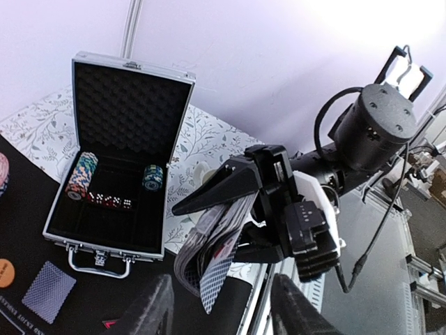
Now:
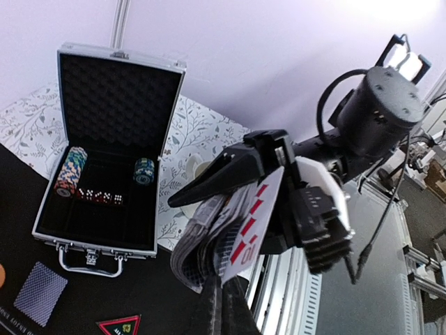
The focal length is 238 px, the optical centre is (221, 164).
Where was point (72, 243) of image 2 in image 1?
[81, 244]
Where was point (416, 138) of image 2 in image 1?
[419, 148]
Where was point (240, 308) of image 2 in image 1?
on the gripper
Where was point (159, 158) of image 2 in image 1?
[167, 165]
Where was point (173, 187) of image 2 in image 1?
[180, 193]
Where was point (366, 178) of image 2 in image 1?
[370, 187]
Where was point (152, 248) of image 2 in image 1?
[159, 252]
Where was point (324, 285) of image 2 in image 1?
[326, 292]
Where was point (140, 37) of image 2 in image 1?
[150, 46]
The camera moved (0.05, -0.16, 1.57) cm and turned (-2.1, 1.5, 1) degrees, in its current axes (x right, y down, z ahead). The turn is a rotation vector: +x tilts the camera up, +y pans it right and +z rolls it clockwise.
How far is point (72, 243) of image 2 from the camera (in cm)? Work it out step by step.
In image 1: (81, 244)
Lens distortion: too large to triangulate
Depth ≈ 29.2 cm
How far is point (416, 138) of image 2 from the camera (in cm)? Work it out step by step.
In image 1: (419, 148)
Lens distortion: too large to triangulate
Depth ≈ 60.1 cm
